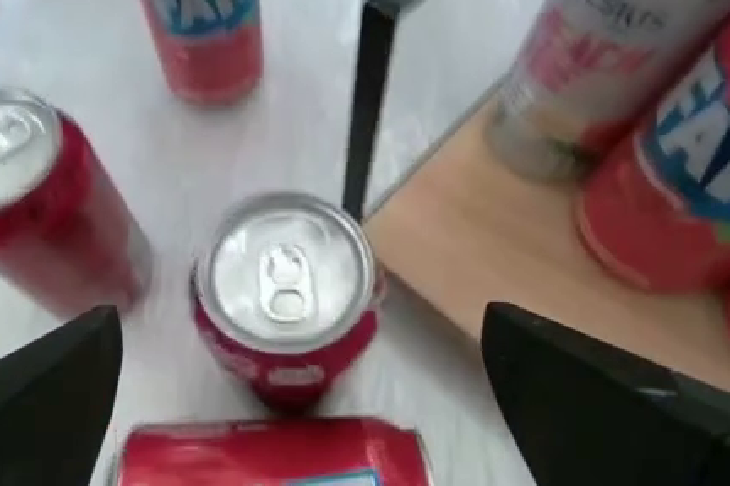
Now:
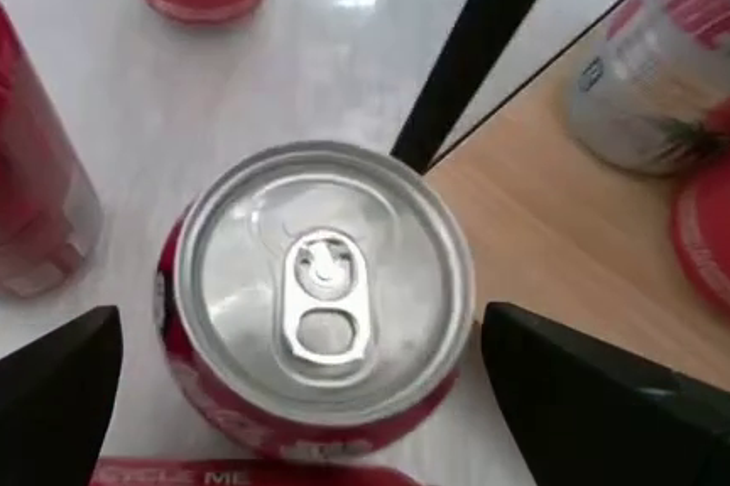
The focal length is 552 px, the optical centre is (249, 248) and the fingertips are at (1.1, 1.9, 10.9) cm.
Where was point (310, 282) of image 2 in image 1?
[276, 276]
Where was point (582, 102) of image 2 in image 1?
[499, 134]
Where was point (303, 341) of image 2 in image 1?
[274, 310]
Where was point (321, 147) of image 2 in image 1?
[279, 197]
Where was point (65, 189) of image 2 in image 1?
[126, 242]
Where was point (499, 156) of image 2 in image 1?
[443, 178]
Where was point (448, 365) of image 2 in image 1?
[361, 310]
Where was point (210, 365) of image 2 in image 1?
[222, 330]
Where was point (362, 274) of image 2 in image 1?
[306, 268]
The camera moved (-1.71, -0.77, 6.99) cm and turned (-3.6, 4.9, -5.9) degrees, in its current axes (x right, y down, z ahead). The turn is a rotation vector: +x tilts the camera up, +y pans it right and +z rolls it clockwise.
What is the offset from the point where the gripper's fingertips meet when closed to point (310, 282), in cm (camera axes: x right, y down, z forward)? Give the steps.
Same point in image 1: (276, 276)
Lens distortion: small
Without the rotation = (276, 276) rotated by (3.6, -4.9, 5.9) degrees = (228, 242)
Parallax in x = 228 − 310 = -82 px
Pixels from centre = 228 − 249 = -21 px
Depth = (focal length × move right − pixels from centre × move ahead) / parallax = (552 × (-1.71) − (-21) × 6.99) / (-82) = (-943.92 − (-146.79)) / (-82) = -797.13 / (-82) = 9.7 cm
Right of the camera = (x − centre x) × depth / focal length = (310 − 249) × 9.7 / 552 = 1.1 cm
Down from the camera = (y − centre y) × depth / focal length = (282 − 248) × 9.7 / 552 = 0.6 cm
From the fingertips = (right, down, depth) − fingertips = (1.1, 0.6, 9.7) − (1.1, 1.9, 10.9) = (0.0, -1.3, -1.2) cm
If I closed now, would that point be between the fingertips? maybe
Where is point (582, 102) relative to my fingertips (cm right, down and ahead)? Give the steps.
Same point in image 1: (499, 134)
Lens distortion: small
Without the rotation = (499, 134) rotated by (3.6, -4.9, 5.9) degrees = (459, 126)
Parallax in x = 459 − 582 = -123 px
Pixels from centre = 459 − 249 = 210 px
Depth = (focal length × move right − pixels from centre × move ahead) / parallax = (552 × (-1.71) − 210 × 6.99) / (-123) = (-943.92 − 1467.9) / (-123) = -2411.82 / (-123) = 19.6 cm
Right of the camera ≈ 12.0 cm
Down from the camera ≈ -5.3 cm
From the fingertips = (right, down, depth) − fingertips = (12.0, -5.3, 19.6) − (1.1, 1.9, 10.9) = (10.9, -7.2, 8.7) cm
If I closed now, would that point be between the fingertips? no
